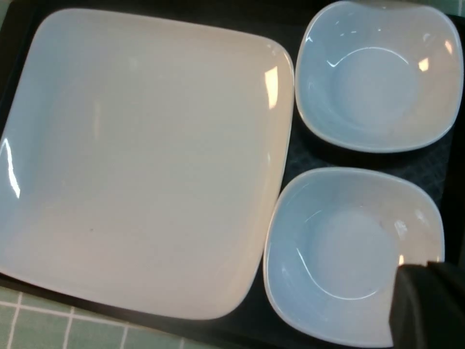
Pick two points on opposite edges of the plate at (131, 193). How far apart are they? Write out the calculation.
True span ≈ 24.5 cm
Edges: (102, 303), (174, 21)
Span in pixels = √((174 - 102)² + (303 - 21)²) = 291 px
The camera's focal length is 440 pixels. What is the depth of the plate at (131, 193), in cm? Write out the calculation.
Depth = focal length × true span / span in pixels = 440 × 24.5 / 291 = 37.0 cm
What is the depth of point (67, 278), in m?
0.35
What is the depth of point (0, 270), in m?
0.35
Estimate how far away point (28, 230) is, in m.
0.37
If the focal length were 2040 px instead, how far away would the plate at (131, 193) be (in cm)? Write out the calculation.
Depth = focal length × true span / span in pixels = 2040 × 24.5 / 291 = 171.8 cm
